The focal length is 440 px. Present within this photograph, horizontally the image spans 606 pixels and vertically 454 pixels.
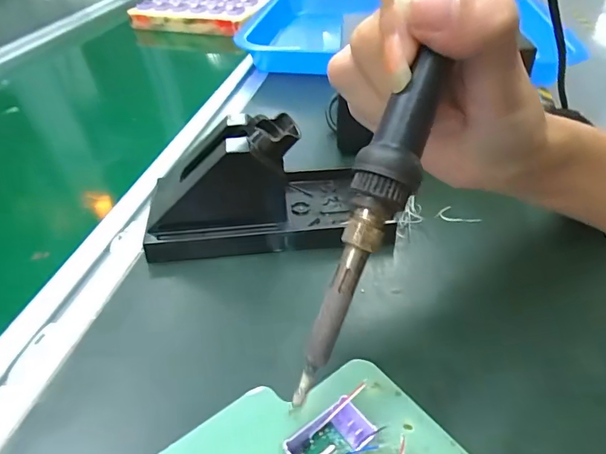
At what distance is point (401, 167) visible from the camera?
0.14 metres

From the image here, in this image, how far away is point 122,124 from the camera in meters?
1.09

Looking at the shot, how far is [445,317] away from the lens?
25.4cm

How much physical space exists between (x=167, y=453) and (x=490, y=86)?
0.573 ft

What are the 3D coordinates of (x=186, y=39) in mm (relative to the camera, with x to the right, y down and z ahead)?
(-183, -295, 693)

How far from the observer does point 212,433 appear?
0.17 meters

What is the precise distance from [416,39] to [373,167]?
4.4cm

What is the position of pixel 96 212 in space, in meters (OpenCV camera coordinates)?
(-0.548, -0.038, 1.168)

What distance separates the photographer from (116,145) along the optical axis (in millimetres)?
1122

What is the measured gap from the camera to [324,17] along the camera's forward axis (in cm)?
67.5

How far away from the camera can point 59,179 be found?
1073mm

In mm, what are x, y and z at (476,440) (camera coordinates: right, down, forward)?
(75, 92, 190)

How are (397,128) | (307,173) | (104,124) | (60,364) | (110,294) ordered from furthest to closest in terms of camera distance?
(104,124), (307,173), (110,294), (60,364), (397,128)

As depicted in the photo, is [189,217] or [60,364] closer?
[60,364]

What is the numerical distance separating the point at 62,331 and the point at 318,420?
157mm

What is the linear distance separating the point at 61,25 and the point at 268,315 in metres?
0.66

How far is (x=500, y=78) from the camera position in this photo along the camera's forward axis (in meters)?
0.15

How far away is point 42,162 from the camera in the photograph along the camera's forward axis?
3.383 feet

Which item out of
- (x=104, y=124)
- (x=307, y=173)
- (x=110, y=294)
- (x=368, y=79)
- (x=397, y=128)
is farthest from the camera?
(x=104, y=124)

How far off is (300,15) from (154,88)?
0.50 meters

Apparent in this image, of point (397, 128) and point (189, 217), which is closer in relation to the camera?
point (397, 128)

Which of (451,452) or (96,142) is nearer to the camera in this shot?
(451,452)

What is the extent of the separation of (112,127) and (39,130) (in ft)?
0.52
